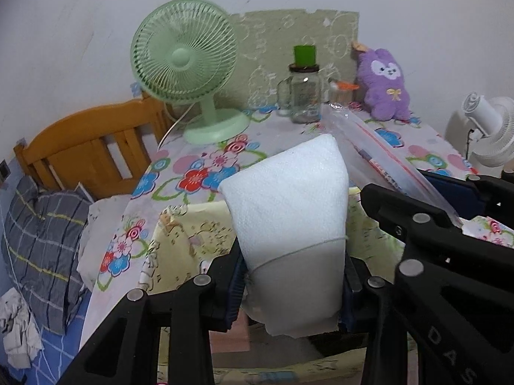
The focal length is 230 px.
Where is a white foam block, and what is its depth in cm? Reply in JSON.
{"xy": [287, 202], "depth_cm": 9.7}
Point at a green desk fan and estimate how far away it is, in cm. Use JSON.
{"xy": [184, 47], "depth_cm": 32.4}
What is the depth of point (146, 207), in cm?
34.6
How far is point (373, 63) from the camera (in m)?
0.533
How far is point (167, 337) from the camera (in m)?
0.135
